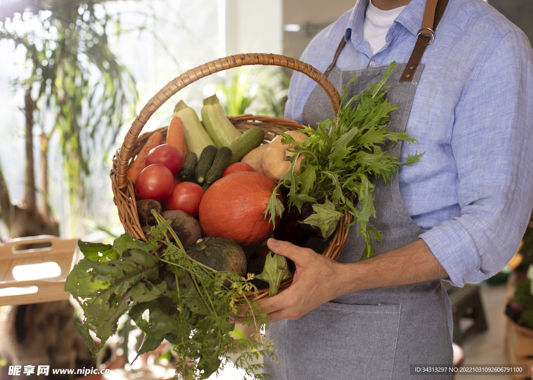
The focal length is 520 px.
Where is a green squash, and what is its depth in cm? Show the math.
Pixel: (219, 254)
Endpoints: (191, 246), (245, 262)
Size in pixels = sqrt((245 - 191)^2 + (262 - 246)^2) = 56 px
Physical size ≈ 9.1 cm
Distance from the camera = focal length * physical size / size in pixels = 520 * 9.1 / 56 = 84.5 cm
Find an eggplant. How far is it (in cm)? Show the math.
Pixel: (301, 230)
Endpoints: (281, 217), (327, 247)
Size in pixels = sqrt((327 - 281)^2 + (247 - 217)^2) = 55 px
Physical size ≈ 9.7 cm
Distance from the camera = focal length * physical size / size in pixels = 520 * 9.7 / 55 = 91.7 cm
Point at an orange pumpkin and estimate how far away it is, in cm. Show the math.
Pixel: (239, 207)
Endpoints: (201, 226), (275, 186)
Size in pixels = sqrt((275 - 201)^2 + (226 - 186)^2) = 84 px
Physical size ≈ 14.4 cm
Distance from the camera = focal length * physical size / size in pixels = 520 * 14.4 / 84 = 89.1 cm
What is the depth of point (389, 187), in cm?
93.7
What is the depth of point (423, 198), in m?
0.93
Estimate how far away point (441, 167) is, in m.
0.91
